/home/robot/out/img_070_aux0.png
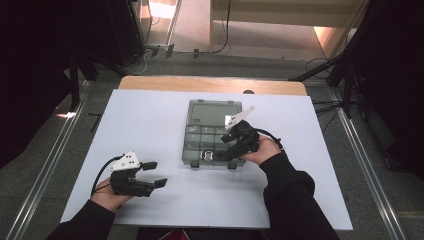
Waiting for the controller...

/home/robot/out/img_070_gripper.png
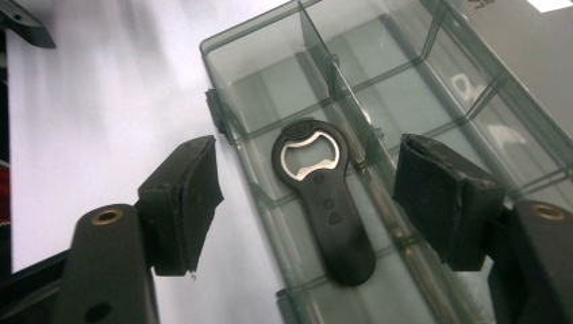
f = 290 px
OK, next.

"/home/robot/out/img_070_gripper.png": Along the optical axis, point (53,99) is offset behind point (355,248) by 9.1 centimeters.
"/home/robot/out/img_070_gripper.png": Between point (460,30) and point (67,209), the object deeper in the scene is point (67,209).
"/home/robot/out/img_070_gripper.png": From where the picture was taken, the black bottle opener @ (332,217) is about 15.8 centimeters away.
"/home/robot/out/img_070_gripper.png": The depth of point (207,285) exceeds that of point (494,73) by 2.4 centimeters.
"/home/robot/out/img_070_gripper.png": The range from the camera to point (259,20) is 17.3 centimeters.
